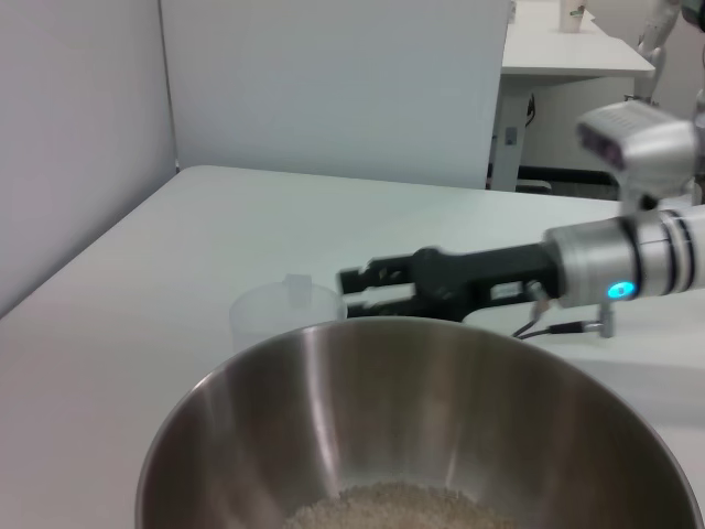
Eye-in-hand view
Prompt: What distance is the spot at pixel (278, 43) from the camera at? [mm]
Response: 766mm

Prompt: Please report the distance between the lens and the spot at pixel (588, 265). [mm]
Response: 435mm

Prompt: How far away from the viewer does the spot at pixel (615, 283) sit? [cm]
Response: 43.7cm

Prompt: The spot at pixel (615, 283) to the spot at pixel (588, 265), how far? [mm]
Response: 22mm

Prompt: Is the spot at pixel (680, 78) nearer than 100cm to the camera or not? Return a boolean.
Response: false

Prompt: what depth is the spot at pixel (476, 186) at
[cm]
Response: 79.3cm

